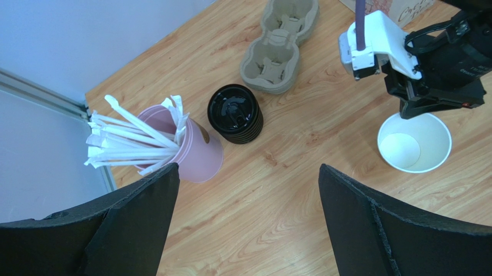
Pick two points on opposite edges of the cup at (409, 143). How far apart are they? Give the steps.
Real span ≈ 10.3 cm
Edges: (378, 143), (451, 143)
Apparent span = 451 - 378 = 73 px
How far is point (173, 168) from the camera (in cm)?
14.0
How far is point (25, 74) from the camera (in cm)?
53.8
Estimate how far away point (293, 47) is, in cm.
46.0
